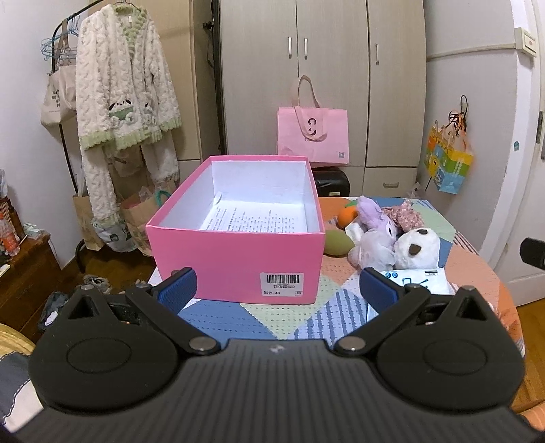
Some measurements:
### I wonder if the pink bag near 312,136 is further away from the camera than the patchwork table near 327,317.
Yes.

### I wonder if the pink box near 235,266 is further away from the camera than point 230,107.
No.

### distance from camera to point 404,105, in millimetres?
Approximately 1120 millimetres.

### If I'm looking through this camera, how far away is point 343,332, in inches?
Approximately 10 inches.

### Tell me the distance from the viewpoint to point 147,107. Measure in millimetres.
Approximately 970 millimetres.

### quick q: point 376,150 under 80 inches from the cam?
Yes.

